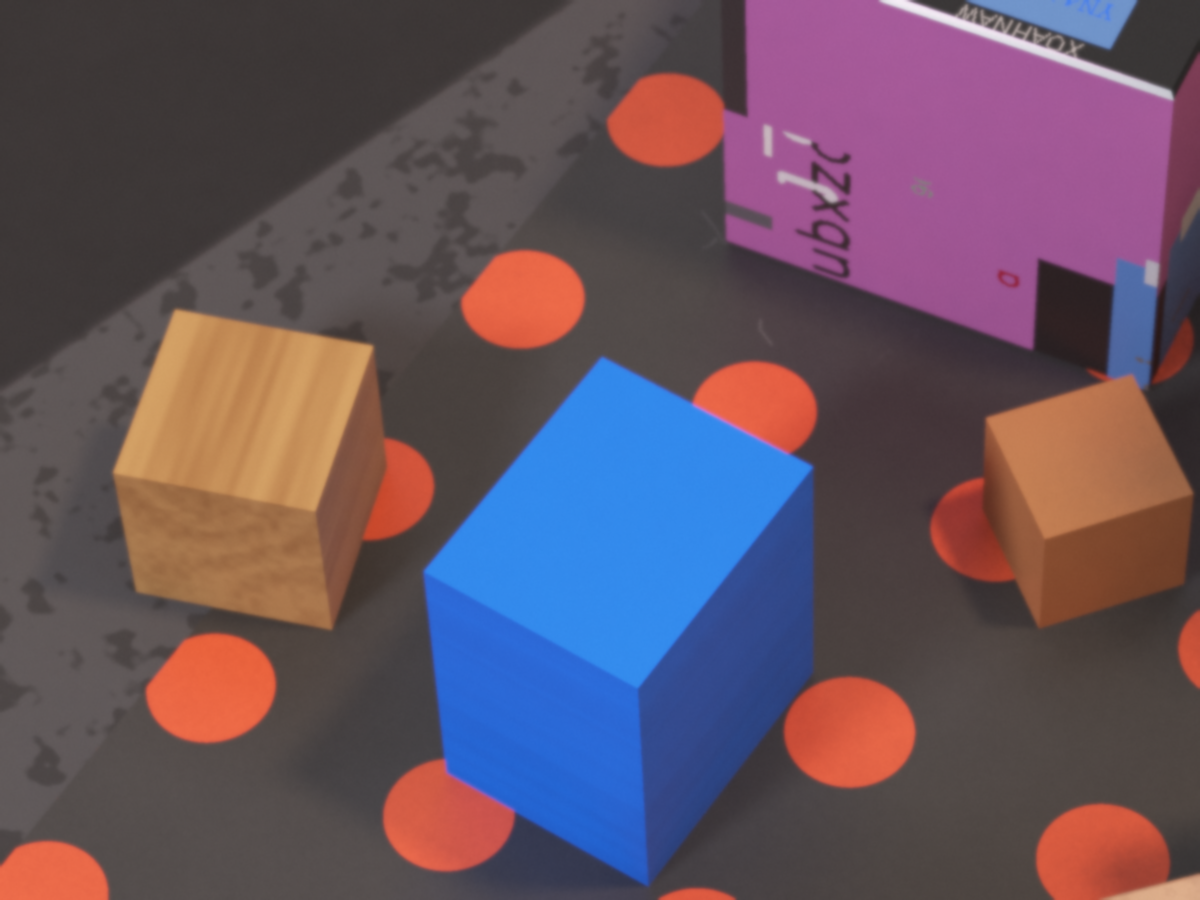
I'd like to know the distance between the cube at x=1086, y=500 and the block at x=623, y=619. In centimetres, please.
8.3 cm
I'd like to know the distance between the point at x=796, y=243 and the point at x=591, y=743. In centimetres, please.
11.6 cm
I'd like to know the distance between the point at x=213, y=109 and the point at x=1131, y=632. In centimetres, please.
117.5 cm
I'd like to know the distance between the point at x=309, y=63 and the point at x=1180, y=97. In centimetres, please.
120.2 cm
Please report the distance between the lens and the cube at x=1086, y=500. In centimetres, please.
73.9 cm
